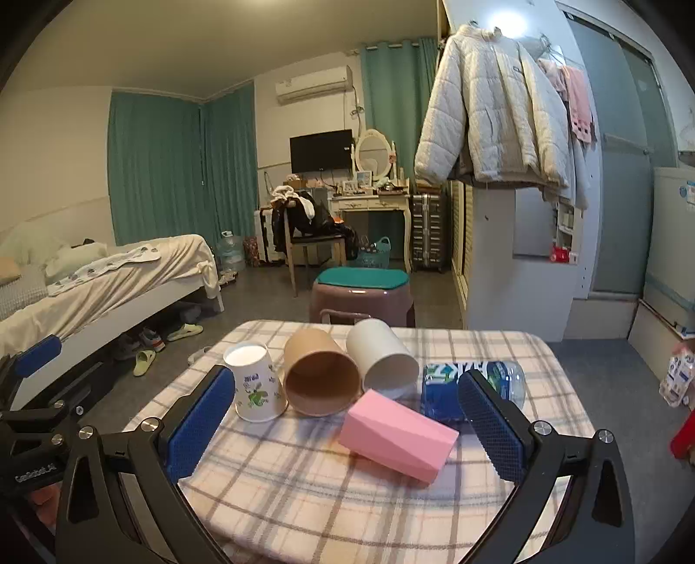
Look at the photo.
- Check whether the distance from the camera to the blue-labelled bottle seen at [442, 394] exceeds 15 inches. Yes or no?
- no
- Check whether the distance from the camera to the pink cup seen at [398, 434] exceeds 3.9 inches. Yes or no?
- yes
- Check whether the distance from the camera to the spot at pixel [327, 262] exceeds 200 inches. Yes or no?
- no
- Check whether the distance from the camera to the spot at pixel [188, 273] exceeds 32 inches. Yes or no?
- yes
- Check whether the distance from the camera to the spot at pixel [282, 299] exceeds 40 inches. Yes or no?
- yes
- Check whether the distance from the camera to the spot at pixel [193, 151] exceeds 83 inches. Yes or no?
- yes
